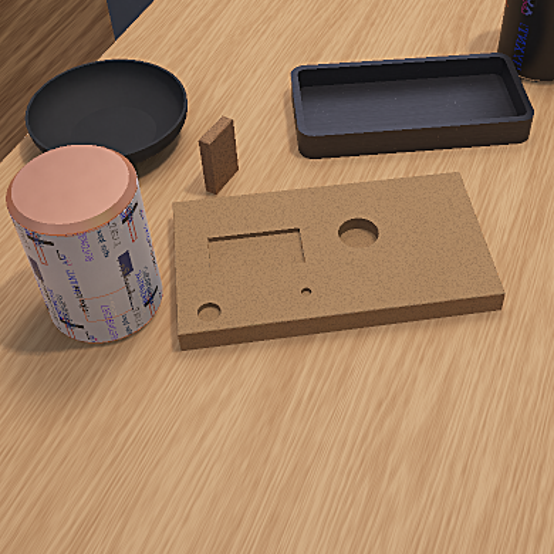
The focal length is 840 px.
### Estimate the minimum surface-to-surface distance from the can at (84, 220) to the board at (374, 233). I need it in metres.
Roughly 0.010 m.

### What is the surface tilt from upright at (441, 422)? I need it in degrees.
Roughly 90°.

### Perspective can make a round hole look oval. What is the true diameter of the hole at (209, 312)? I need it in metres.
Roughly 0.015 m.

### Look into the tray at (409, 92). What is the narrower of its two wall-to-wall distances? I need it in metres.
Roughly 0.080 m.

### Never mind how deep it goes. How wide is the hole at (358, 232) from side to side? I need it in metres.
Roughly 0.028 m.

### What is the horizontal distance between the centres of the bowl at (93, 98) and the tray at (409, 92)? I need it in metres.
Roughly 0.240 m.

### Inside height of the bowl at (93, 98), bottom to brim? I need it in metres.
Roughly 0.027 m.

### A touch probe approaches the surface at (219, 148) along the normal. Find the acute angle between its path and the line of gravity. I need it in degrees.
Roughly 90°.

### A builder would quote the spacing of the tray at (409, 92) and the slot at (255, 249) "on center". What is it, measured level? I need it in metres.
Roughly 0.202 m.

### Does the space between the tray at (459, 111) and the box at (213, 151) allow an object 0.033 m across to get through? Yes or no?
Yes.

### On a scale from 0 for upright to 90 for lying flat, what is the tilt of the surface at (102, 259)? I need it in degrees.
Roughly 0°.

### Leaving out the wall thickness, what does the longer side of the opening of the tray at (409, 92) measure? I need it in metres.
Roughly 0.177 m.

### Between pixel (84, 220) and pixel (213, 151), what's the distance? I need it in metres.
Roughly 0.159 m.

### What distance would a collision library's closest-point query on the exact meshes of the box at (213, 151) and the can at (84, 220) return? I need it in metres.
Roughly 0.081 m.

